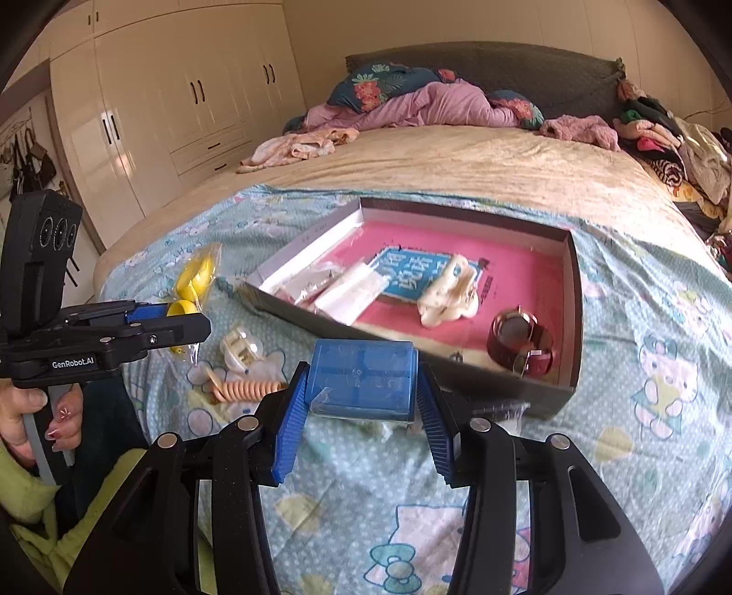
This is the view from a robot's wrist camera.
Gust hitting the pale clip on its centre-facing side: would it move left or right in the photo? Left
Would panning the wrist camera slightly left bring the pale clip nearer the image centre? Yes
